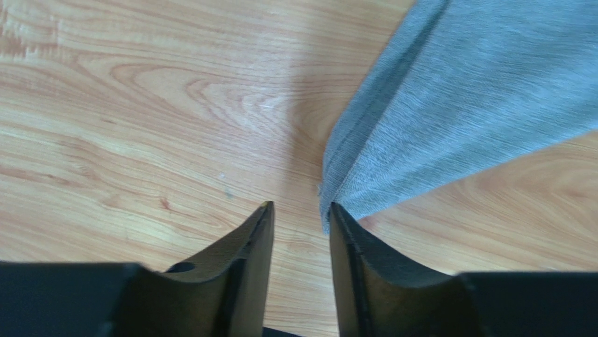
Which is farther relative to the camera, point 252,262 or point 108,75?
point 108,75

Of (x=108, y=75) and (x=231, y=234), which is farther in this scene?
(x=108, y=75)

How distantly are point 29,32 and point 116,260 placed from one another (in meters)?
0.153

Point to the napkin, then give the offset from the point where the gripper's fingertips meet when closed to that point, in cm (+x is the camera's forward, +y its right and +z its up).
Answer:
(456, 105), offset (1.5, 8.4, 5.5)

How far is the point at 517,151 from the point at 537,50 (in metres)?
0.054

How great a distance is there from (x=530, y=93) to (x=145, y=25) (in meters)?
0.207

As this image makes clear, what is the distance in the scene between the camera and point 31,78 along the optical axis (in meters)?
0.174

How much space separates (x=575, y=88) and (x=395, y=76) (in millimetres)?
93

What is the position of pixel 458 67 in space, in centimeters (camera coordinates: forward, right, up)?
(15.8, 8.1, 5.4)

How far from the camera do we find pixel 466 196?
0.186 meters

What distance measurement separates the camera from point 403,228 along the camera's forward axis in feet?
0.647

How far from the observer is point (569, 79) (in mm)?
154

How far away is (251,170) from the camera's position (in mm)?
188

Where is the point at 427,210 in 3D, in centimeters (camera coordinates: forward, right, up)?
(19.1, 7.8, -2.5)

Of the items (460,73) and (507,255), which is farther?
(507,255)

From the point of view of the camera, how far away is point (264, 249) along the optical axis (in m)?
0.115

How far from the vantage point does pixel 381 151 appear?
0.175 metres

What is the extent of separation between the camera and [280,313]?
0.232 metres
